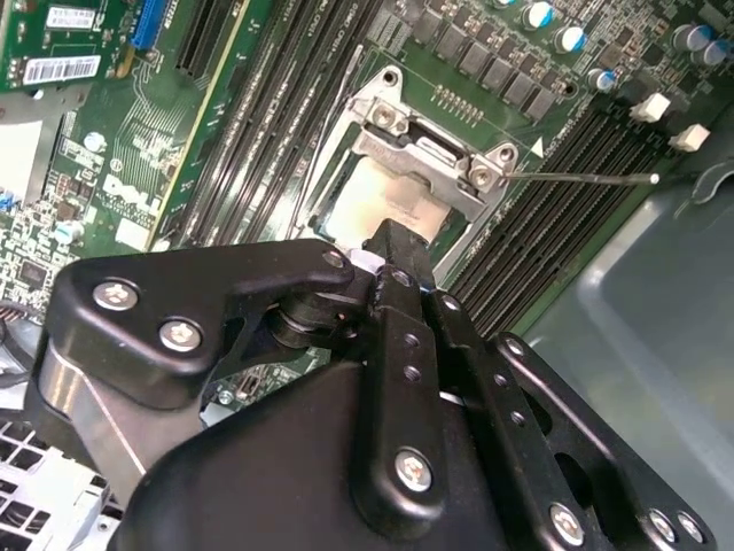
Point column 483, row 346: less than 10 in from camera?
yes
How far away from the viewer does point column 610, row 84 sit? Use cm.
16.7 cm
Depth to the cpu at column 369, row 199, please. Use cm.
18.9 cm
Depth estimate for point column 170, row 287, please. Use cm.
7.6 cm
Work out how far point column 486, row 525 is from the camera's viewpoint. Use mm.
67 mm
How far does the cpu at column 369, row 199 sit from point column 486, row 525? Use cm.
14.1 cm
